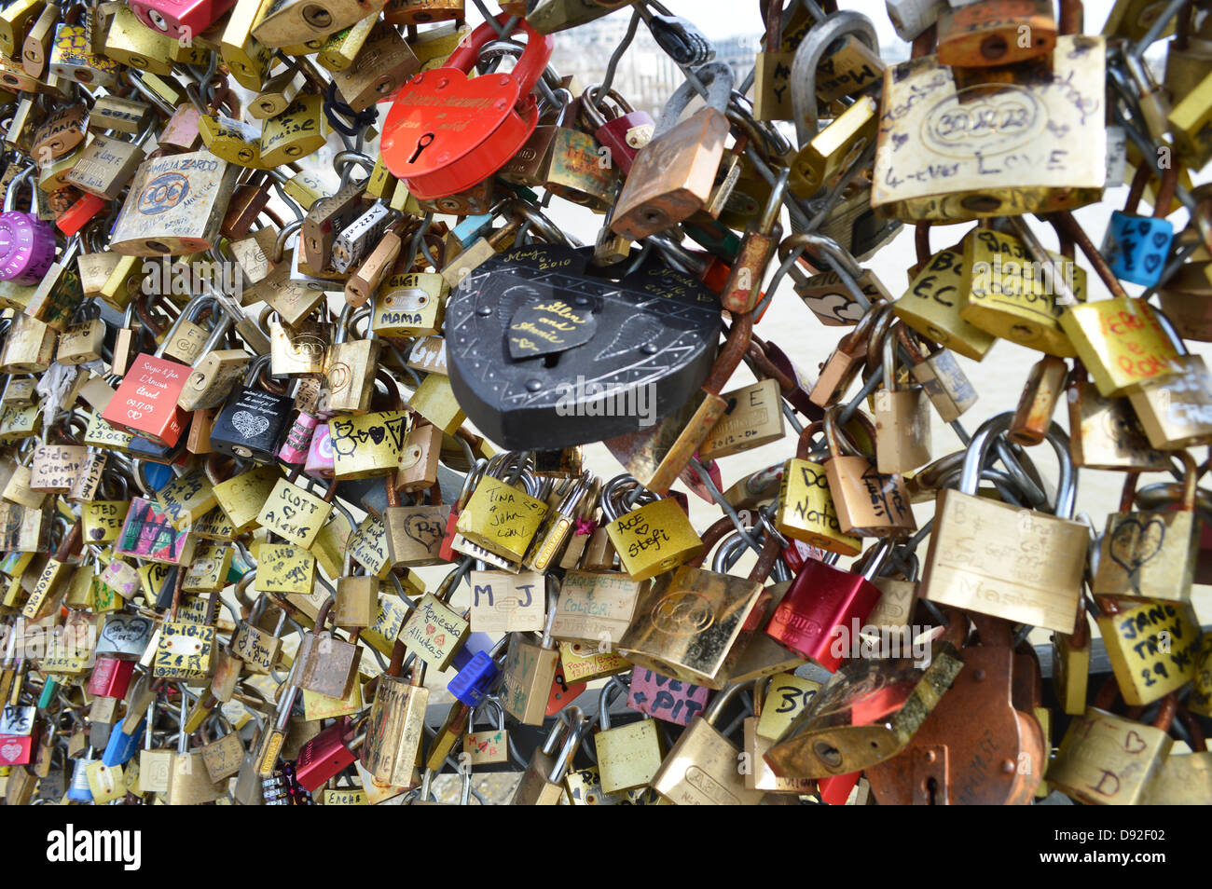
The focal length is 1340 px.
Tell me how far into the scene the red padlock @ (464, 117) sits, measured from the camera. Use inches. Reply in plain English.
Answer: The range from the camera to the red padlock @ (464, 117) is 22.1 inches.
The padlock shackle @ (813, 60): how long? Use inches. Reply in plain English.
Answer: From one end to the other, the padlock shackle @ (813, 60) is roughly 2.0 inches.
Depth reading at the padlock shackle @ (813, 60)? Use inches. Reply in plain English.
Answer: The photo places the padlock shackle @ (813, 60) at a depth of 19.4 inches.
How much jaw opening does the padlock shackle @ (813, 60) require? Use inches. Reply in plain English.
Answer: Width-wise, the padlock shackle @ (813, 60) comes in at 1.2 inches.
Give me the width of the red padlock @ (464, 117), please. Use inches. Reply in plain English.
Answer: The red padlock @ (464, 117) is roughly 2.0 inches across.
